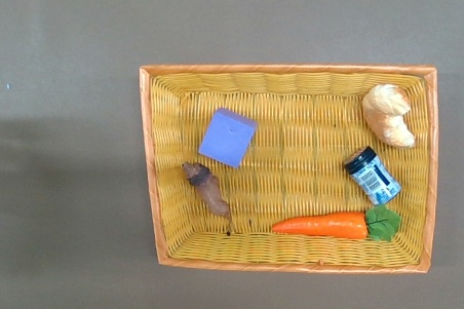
How far off is the yellow basket from whoever took this picture? Use cm.
approximately 54.7 cm
What's the actual width across the yellow basket? Use cm.
approximately 39.4 cm
